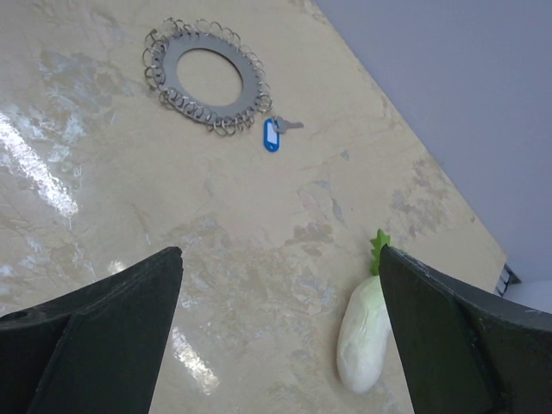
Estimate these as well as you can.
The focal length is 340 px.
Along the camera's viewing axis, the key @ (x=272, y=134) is 0.44 meters out.
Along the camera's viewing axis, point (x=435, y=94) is 0.55 meters out.
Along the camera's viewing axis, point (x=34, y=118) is 0.32 meters out.
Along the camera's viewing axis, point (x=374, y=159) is 0.53 meters out.
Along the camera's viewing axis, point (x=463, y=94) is 0.52 meters out.
